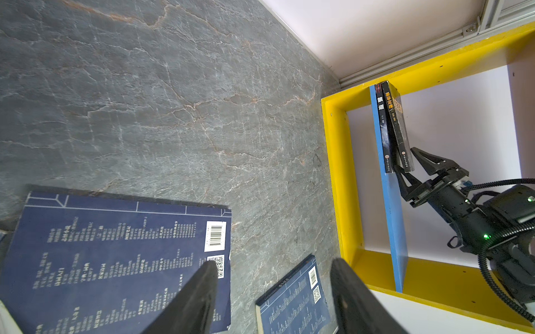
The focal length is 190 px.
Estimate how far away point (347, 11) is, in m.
0.465
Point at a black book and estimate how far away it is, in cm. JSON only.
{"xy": [393, 98], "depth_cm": 45.5}
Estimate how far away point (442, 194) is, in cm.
37.8
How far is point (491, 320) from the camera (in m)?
0.375
